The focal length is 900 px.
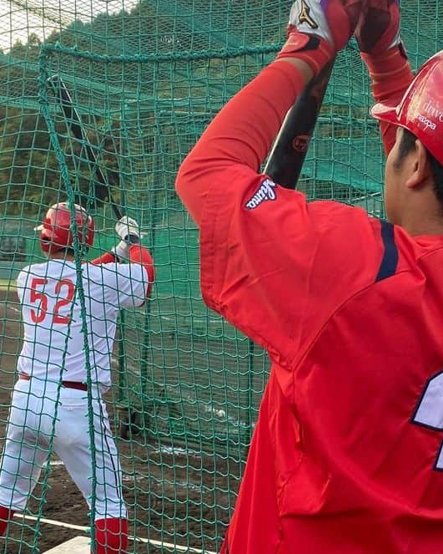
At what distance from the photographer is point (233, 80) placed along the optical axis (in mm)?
4538

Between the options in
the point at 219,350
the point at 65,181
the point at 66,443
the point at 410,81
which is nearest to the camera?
the point at 410,81

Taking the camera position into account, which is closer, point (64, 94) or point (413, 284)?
point (413, 284)

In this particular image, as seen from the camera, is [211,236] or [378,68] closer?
[211,236]

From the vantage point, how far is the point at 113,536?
187 inches

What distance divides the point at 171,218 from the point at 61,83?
3555mm

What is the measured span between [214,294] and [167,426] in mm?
7189

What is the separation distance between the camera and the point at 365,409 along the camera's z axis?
149 centimetres

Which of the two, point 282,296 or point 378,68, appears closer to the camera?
point 282,296

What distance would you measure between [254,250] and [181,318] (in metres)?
6.66

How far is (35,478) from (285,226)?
3963 mm

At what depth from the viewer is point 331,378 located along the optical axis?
149cm

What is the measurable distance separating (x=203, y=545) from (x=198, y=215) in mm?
4805

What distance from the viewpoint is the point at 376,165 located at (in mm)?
6821

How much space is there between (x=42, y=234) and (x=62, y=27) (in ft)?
3.49

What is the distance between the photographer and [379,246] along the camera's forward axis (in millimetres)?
1496

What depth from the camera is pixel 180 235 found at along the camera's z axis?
6842 millimetres

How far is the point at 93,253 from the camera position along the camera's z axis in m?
7.43

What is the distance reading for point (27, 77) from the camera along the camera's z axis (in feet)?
14.2

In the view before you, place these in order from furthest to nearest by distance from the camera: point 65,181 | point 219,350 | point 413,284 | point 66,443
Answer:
point 219,350 → point 66,443 → point 65,181 → point 413,284

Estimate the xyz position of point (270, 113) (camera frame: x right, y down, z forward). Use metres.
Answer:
(0.09, -0.31, 1.74)

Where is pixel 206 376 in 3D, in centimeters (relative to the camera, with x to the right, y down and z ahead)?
(-14, 95, 845)

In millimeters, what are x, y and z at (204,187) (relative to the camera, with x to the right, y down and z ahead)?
(-30, -159, 1620)
